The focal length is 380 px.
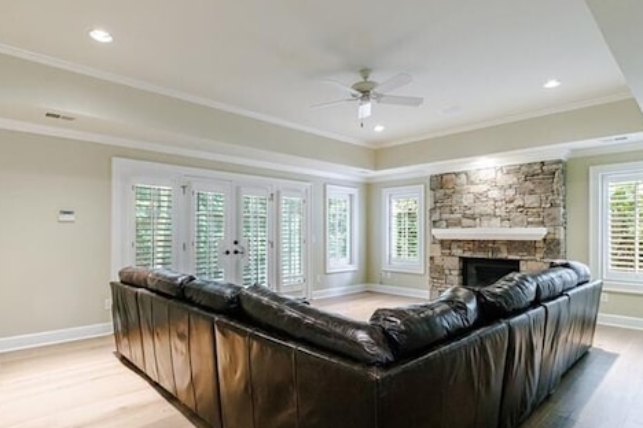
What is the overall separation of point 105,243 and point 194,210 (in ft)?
4.14

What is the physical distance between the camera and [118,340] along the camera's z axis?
3581mm

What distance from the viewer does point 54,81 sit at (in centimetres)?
369

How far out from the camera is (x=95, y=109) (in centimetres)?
394

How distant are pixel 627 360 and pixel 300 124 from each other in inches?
191

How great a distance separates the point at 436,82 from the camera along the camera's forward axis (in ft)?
14.4

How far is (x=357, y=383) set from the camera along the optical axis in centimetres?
137

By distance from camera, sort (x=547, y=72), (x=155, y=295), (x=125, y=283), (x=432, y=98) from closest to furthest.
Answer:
1. (x=155, y=295)
2. (x=125, y=283)
3. (x=547, y=72)
4. (x=432, y=98)

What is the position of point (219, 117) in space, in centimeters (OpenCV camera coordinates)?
(-134, -124, 499)

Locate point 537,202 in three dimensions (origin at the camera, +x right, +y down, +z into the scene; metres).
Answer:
(3.19, -0.15, 5.79)

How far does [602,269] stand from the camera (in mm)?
5359

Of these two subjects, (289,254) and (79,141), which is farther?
(289,254)

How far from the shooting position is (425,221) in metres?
7.27

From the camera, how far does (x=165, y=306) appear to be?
8.78 feet

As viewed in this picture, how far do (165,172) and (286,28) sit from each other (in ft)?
9.42

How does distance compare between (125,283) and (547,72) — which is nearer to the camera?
(125,283)

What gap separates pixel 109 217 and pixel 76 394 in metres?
2.40

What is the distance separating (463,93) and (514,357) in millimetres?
3454

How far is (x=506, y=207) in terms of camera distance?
6126 millimetres

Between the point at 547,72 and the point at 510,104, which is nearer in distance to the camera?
the point at 547,72

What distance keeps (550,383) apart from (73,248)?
497 cm

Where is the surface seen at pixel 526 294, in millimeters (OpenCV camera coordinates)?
(1334, 531, 2510)

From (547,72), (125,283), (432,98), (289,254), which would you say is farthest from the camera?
(289,254)
